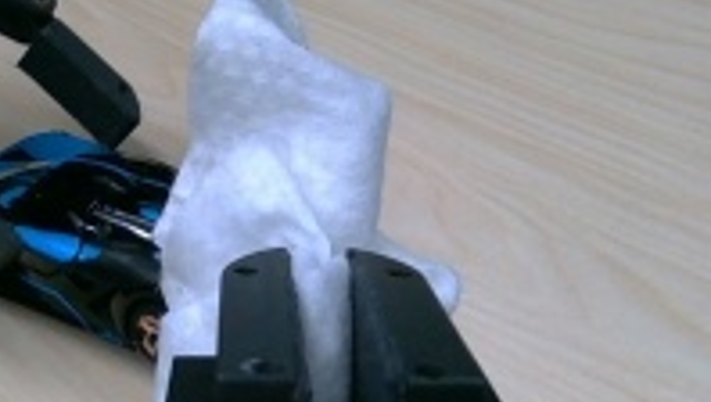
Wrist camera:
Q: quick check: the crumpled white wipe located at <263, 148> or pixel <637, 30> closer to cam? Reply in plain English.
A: It looks like the crumpled white wipe located at <263, 148> is nearer.
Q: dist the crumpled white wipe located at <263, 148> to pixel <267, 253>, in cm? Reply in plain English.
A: Best guess: 3.2 cm.
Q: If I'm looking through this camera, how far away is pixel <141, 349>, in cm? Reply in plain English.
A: About 21.5 cm.
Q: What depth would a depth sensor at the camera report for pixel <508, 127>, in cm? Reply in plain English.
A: 29.1 cm from the camera.
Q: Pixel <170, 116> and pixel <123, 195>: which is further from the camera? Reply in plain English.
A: That's pixel <170, 116>.
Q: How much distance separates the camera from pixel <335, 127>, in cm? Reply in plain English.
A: That's 13.2 cm.
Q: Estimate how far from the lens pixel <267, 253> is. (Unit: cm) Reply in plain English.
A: Close to 10.1 cm.
